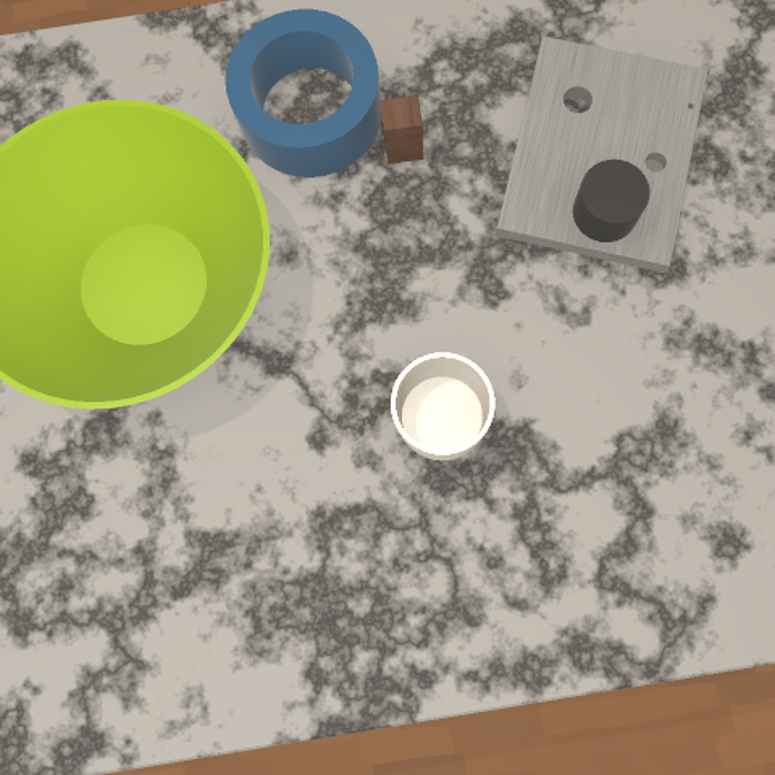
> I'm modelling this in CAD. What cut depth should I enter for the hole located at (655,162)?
1.2 cm
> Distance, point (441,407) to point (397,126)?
20.4 cm
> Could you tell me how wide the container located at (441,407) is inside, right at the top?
6.3 cm
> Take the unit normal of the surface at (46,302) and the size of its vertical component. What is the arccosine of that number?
50 deg
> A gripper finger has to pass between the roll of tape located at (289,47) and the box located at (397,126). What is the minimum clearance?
0.6 cm
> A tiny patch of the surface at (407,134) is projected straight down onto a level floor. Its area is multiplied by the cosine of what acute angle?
89 deg
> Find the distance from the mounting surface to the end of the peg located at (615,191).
3.6 cm
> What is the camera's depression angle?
78 deg
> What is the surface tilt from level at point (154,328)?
0 deg
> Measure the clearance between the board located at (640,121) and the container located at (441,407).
11.2 cm
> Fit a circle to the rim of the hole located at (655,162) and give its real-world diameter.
1.6 cm
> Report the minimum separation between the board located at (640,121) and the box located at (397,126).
6.8 cm
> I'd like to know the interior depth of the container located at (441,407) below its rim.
5.1 cm
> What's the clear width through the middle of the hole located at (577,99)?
2.3 cm
